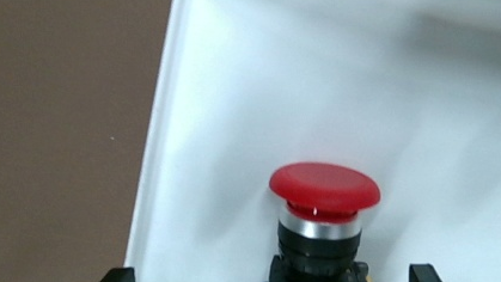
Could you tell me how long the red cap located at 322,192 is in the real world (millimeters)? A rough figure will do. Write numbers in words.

Forty-eight millimetres

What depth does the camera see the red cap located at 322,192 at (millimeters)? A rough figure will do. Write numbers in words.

One hundred ninety-four millimetres

